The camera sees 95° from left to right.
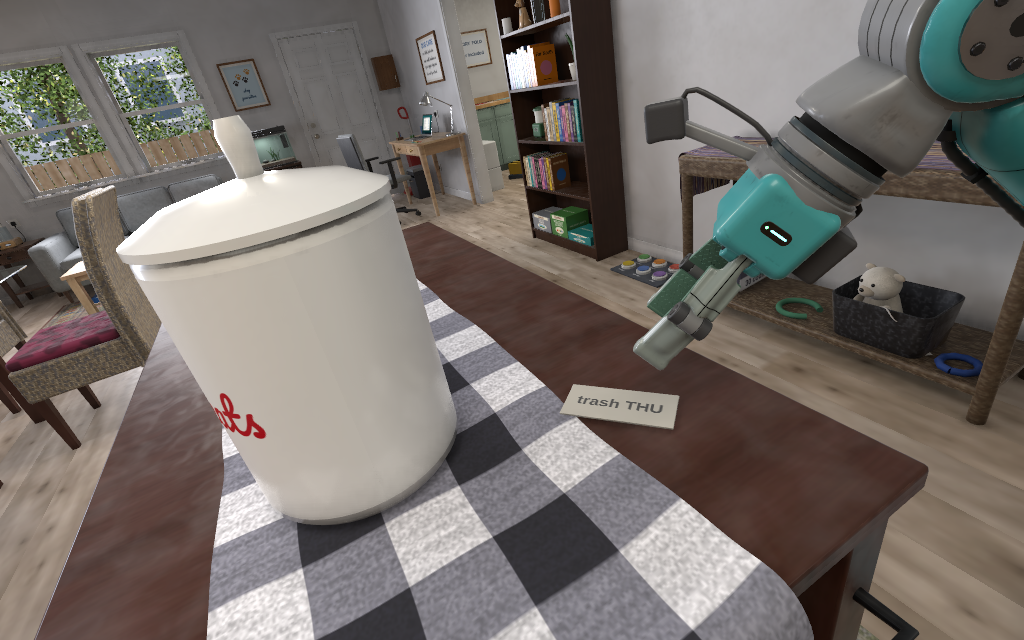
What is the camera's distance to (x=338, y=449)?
1.090 feet

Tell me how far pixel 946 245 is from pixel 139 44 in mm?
6908

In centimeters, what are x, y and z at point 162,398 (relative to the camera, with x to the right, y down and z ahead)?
(-45.1, 10.1, 61.0)

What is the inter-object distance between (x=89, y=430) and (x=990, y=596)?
3.532m

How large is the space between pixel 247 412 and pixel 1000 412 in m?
2.100

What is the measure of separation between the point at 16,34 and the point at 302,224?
6867 millimetres

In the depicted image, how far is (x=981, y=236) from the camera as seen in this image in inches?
63.30

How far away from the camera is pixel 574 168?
3.480m

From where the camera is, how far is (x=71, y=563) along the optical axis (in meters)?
0.387

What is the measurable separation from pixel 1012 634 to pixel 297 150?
6.846m

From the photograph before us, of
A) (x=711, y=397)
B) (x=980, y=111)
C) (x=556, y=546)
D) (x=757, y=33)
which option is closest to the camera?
(x=980, y=111)

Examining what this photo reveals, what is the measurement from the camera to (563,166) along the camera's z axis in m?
3.329

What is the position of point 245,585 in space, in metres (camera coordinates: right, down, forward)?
(-0.189, 0.188, 0.336)

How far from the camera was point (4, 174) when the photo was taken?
4.826 metres

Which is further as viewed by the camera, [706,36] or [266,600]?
[706,36]

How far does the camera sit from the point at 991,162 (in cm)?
25.2

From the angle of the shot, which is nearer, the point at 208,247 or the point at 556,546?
the point at 208,247

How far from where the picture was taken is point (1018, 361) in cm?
150.4

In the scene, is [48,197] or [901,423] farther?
[48,197]

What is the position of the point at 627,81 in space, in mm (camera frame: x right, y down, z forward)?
(670, -1384, 2747)

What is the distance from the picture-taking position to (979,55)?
0.683 feet

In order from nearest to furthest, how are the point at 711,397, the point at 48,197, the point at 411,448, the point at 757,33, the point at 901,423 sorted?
the point at 411,448
the point at 711,397
the point at 901,423
the point at 757,33
the point at 48,197

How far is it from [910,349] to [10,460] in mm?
3912
